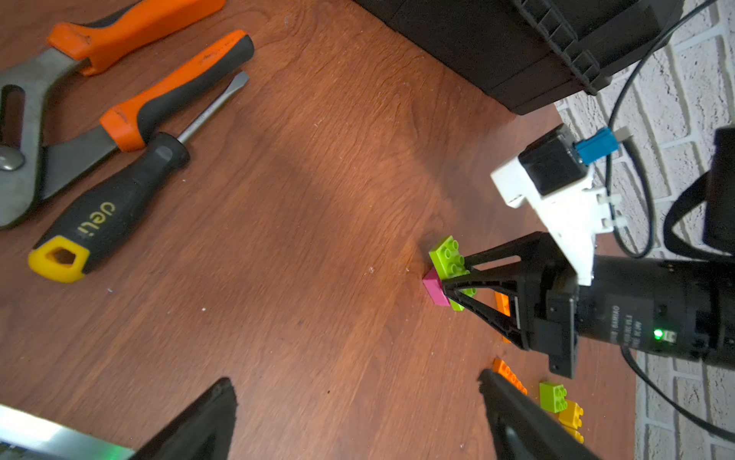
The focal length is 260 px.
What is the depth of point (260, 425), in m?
0.176
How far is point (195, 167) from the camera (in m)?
0.170
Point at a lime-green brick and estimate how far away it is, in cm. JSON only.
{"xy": [552, 393], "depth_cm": 36.2}
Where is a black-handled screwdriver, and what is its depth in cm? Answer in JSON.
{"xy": [93, 227], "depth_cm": 12.3}
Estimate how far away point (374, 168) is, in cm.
25.2
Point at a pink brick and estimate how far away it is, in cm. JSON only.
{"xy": [432, 283], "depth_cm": 26.6}
